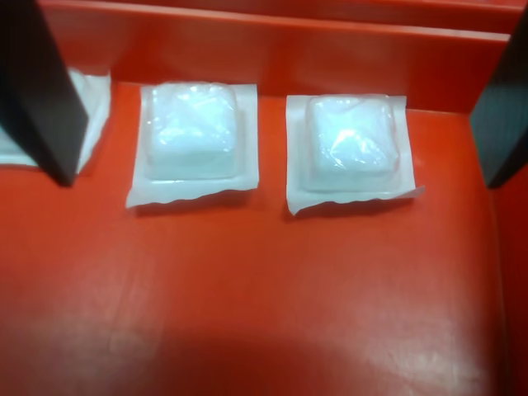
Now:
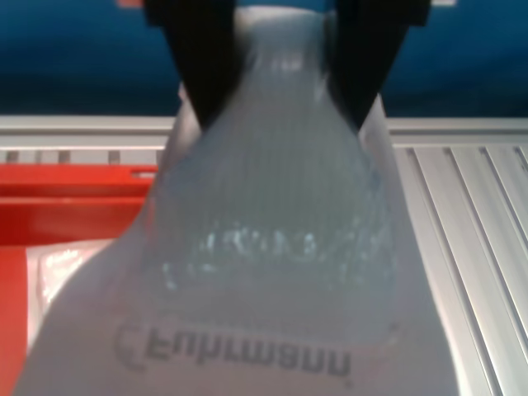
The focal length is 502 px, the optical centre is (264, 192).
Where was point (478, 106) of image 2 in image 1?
out of view
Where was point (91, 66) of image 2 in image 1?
out of view
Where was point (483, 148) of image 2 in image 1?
out of view
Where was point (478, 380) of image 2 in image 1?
out of view
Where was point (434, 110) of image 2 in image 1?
out of view
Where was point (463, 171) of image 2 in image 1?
out of view
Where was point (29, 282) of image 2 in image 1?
[288, 136]
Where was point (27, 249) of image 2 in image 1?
[286, 99]
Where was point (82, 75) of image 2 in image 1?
out of view
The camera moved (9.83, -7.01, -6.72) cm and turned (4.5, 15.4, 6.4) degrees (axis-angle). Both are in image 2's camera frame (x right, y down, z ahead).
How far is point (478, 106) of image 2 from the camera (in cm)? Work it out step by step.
Match in image 1: out of view, so can't triangulate
Estimated depth ≈ 62.6 cm
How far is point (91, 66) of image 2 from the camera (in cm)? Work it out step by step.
Match in image 1: out of view, so can't triangulate
Estimated depth ≈ 48.5 cm
